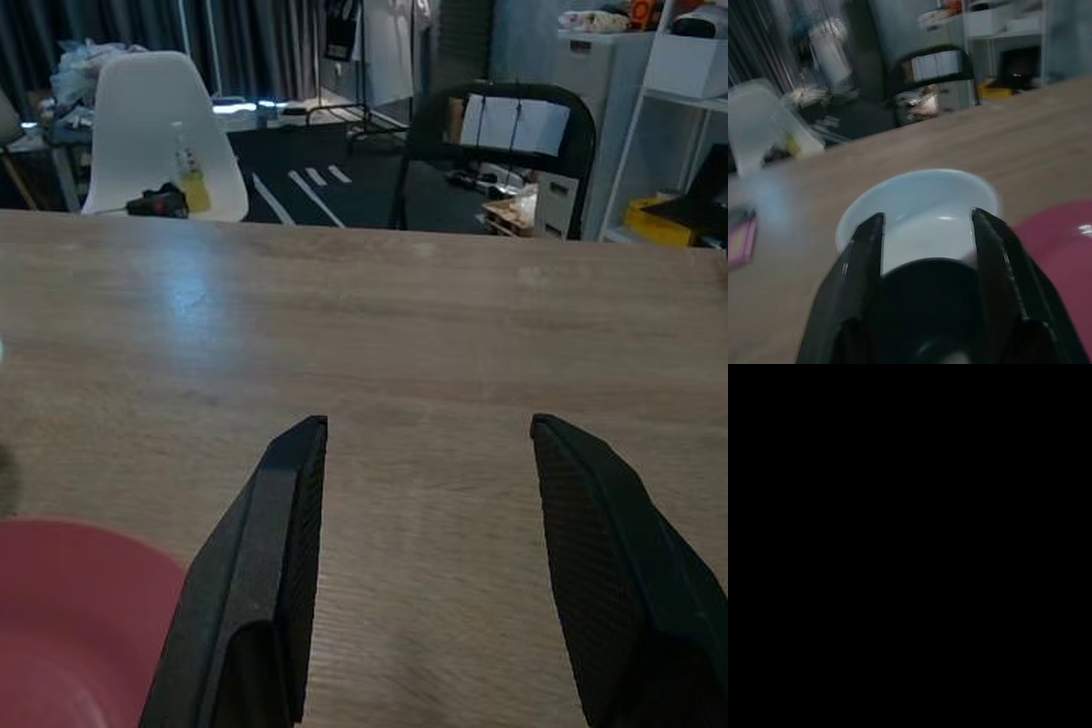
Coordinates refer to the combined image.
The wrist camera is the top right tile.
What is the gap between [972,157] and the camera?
443 millimetres

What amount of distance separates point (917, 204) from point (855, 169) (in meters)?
0.199

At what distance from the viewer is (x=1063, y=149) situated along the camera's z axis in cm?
40.3

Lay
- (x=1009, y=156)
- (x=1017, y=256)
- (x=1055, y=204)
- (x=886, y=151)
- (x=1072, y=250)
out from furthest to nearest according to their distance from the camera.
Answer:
(x=886, y=151), (x=1009, y=156), (x=1055, y=204), (x=1072, y=250), (x=1017, y=256)

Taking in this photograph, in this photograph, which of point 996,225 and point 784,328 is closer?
point 996,225

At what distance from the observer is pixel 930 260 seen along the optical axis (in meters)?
0.200

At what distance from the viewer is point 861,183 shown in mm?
454

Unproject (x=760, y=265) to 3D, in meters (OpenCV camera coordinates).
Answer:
(-0.170, 0.095, 0.348)

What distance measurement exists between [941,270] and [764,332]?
17.7cm

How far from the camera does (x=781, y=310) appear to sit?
281 mm

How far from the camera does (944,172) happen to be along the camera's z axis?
32.4 cm

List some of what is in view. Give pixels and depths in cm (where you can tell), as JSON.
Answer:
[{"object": "dark bowl", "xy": [929, 302]}, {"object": "red plate", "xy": [1084, 265]}, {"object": "white bowl", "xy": [916, 200], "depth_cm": 33.6}]

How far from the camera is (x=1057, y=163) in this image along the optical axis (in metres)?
0.380

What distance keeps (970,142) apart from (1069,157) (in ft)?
0.485

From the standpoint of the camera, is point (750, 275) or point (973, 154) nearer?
point (750, 275)

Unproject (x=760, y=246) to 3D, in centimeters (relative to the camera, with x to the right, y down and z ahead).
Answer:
(-18.5, 8.1, 37.9)

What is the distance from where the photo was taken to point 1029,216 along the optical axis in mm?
308

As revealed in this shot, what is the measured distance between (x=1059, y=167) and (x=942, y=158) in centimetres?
15.9
